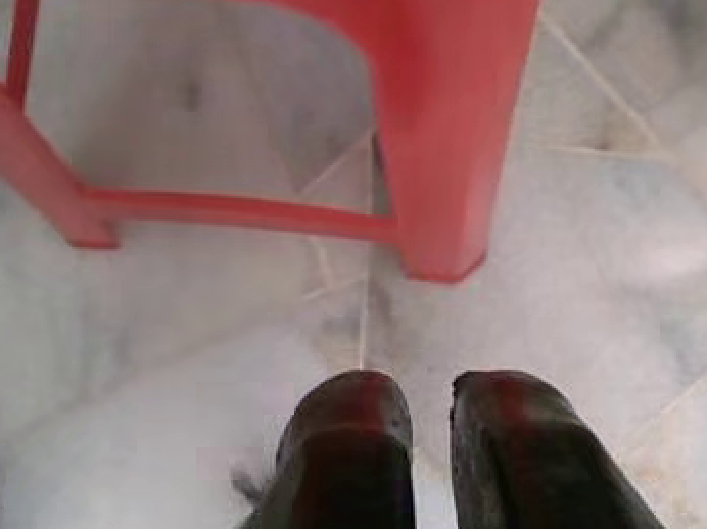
As seen in the photo, which lies farther from the camera: the spot at pixel column 366, row 368 or the spot at pixel column 405, row 188?
the spot at pixel column 366, row 368

Could you estimate how far the spot at pixel column 389, row 280 is from the camera?
25.7 inches

From the camera, how far is the spot at pixel column 270, row 354?
25.5 inches

How far is the spot at pixel column 278, row 168 from me, looking through this camera?
26.2 inches

